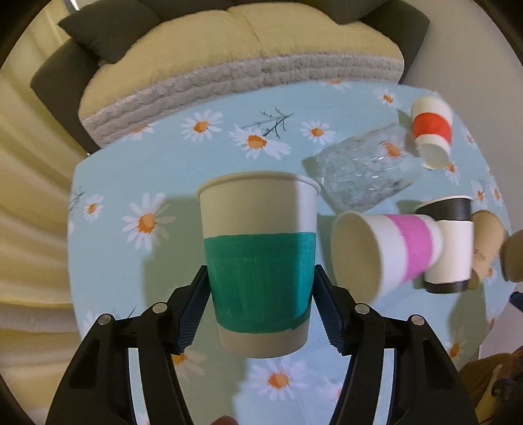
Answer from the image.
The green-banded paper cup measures 53 mm across.
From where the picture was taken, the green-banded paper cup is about 85 mm away.
